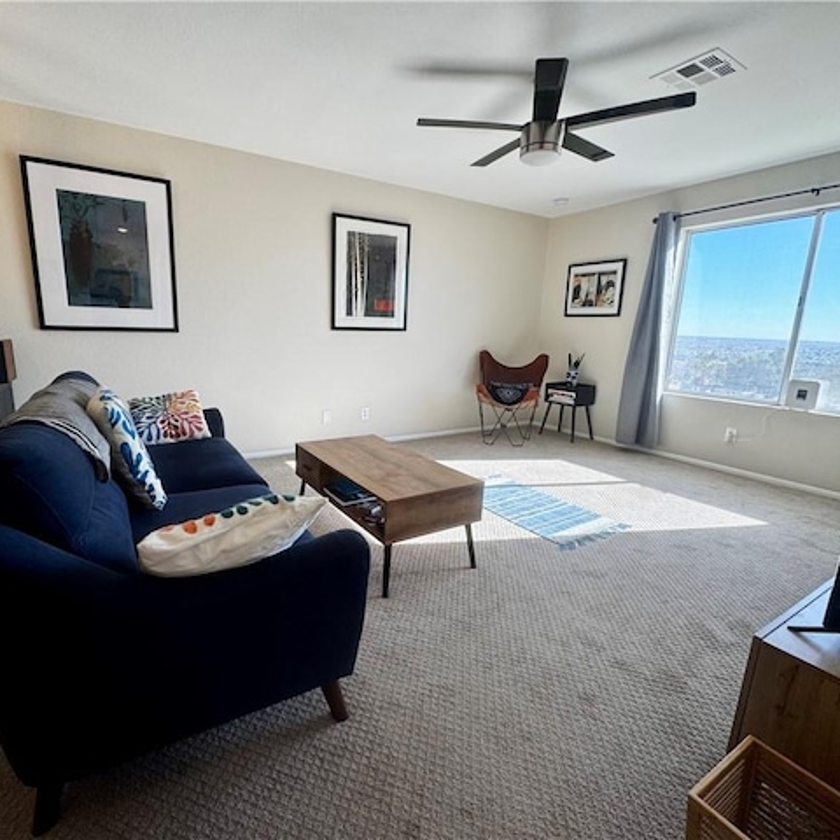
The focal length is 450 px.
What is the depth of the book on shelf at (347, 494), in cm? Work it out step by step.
Opposite edges: (329, 482), (375, 503)
Real size ≈ 25.6 cm
Apparent size = √((375 - 329)² + (503 - 482)²) = 51 px
Distance = focal length × real size / apparent size = 450 × 25.6 / 51 = 225.9 cm
